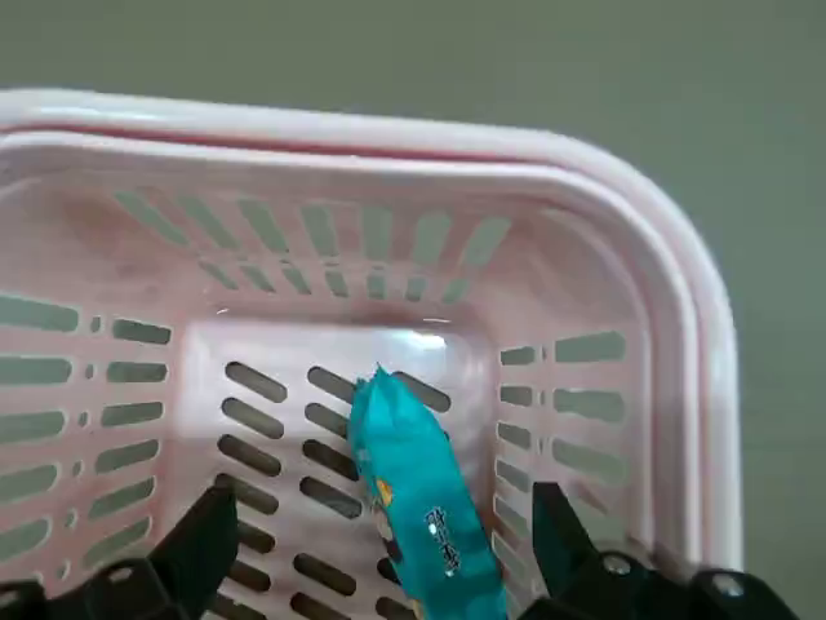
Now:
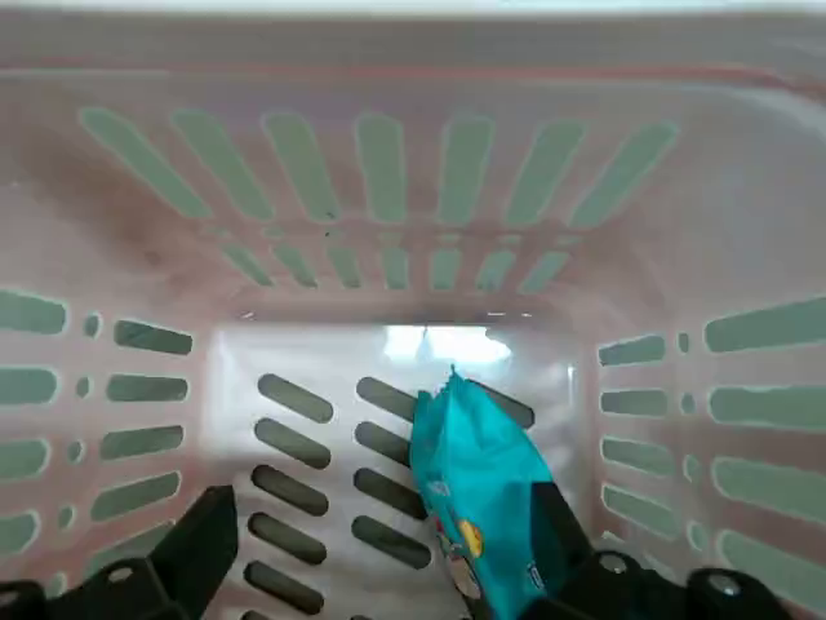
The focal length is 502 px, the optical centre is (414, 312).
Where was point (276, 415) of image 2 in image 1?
[240, 395]
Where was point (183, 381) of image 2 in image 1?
[163, 366]
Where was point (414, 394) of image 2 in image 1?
[354, 381]
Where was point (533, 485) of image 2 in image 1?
on the gripper
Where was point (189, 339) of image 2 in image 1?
[168, 331]
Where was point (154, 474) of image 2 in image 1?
[139, 439]
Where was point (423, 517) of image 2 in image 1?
[356, 479]
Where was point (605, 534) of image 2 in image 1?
[495, 495]
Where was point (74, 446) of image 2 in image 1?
[83, 415]
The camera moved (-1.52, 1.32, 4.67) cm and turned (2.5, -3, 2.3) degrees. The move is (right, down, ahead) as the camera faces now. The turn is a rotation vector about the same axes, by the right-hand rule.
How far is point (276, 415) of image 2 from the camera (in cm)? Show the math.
Match in image 1: (240, 395)
Lens distortion: small
Corrected for the turn = (240, 395) rotated by (-2.5, 3, -2.3) degrees = (271, 422)
Disparity in y = 422 - 415 = 7 px, too small to triangulate
Depth: about 20.4 cm
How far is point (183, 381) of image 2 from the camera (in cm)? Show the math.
Match in image 1: (163, 366)
Lens distortion: small
Corrected for the turn = (163, 366) rotated by (-2.5, 3, -2.3) degrees = (196, 396)
Disparity in y = 396 - 381 = 15 px
Pixels from centre = 396 - 312 = 84 px
Depth = (focal length * move down - pixels from centre * move ahead) / disparity = (502 * 1.32 - 84 * 4.67) / 15 = (662.64 - 392.28) / 15 = 270.36 / 15 = 18.0 cm
